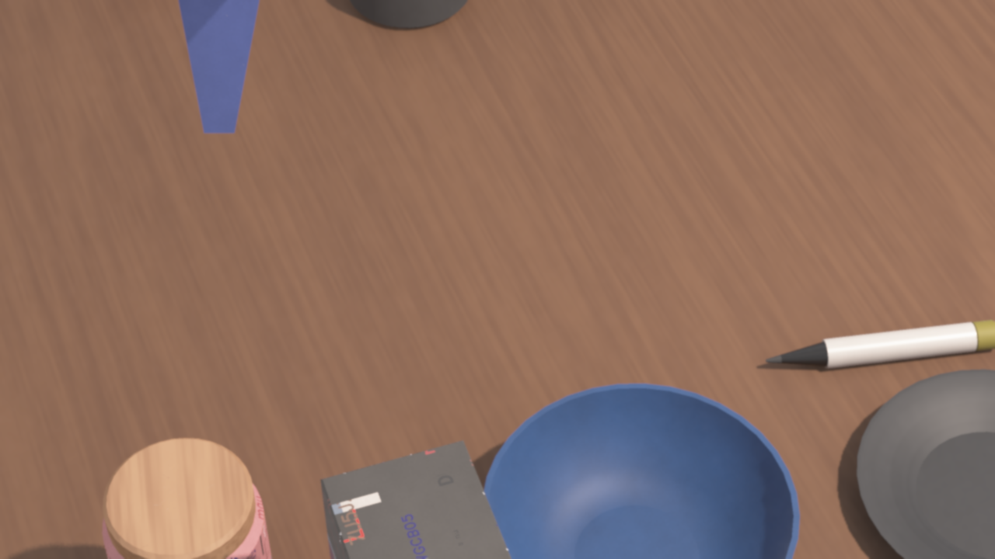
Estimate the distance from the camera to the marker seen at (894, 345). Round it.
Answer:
approx. 110 centimeters
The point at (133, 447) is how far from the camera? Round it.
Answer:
approx. 108 centimeters
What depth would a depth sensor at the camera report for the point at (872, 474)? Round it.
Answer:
approx. 104 centimeters
